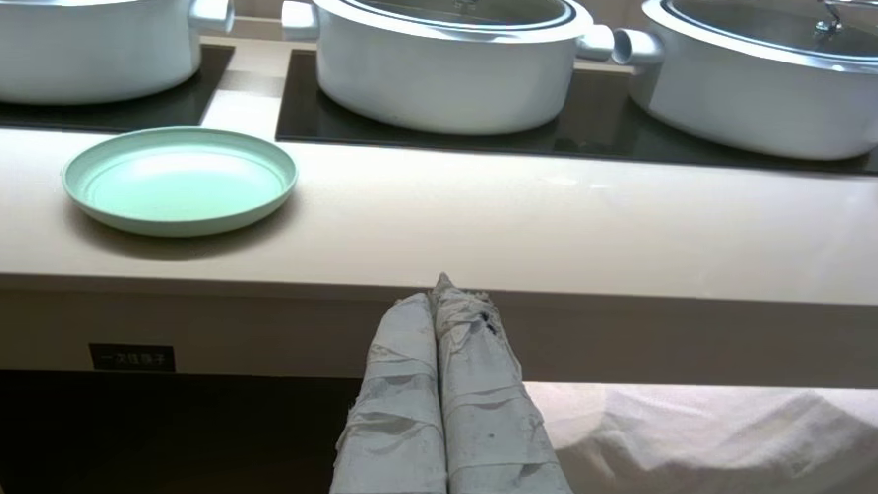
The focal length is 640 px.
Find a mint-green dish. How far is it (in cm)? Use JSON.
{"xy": [181, 178], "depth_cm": 60.0}
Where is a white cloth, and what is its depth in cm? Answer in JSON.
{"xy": [756, 471], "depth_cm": 80.3}
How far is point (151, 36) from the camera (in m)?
0.702
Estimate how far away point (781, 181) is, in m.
0.723
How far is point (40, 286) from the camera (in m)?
0.472
